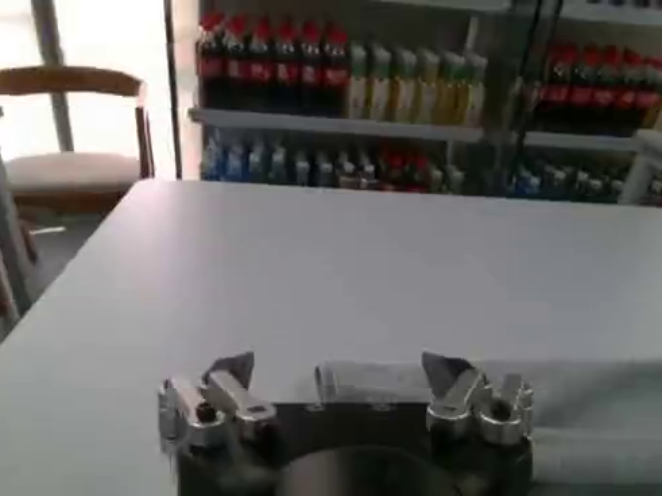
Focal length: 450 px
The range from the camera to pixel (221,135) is 5 feet.
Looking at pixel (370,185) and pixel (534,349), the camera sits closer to pixel (534,349).
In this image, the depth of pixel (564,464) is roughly 1 foot.
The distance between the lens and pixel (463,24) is 5 feet.
